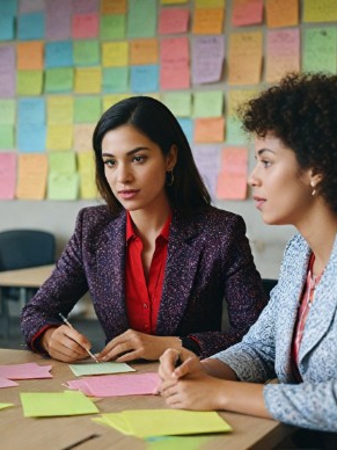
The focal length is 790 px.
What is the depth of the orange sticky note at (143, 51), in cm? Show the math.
Edges: (129, 51), (158, 51)
Physical span ~ 21.4 cm
Apparent span = 158 - 129 = 29 px
Depth = focal length * physical span / apparent span = 790 * 21.4 / 29 = 583.0 cm
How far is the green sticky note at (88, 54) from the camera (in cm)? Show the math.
Edges: (72, 53), (100, 53)
Physical span ~ 21.3 cm
Apparent span = 100 - 72 = 28 px
Depth = focal length * physical span / apparent span = 790 * 21.3 / 28 = 601.0 cm
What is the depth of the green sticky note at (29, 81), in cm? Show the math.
Edges: (16, 82), (43, 82)
Physical span ~ 21.8 cm
Apparent span = 43 - 16 = 27 px
Depth = focal length * physical span / apparent span = 790 * 21.8 / 27 = 637.9 cm
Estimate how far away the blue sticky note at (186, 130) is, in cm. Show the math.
Edges: (179, 117), (192, 143)
Physical span ~ 21.2 cm
Apparent span = sqrt((192 - 179)**2 + (143 - 117)**2) = 29 px
Depth = focal length * physical span / apparent span = 790 * 21.2 / 29 = 577.5 cm
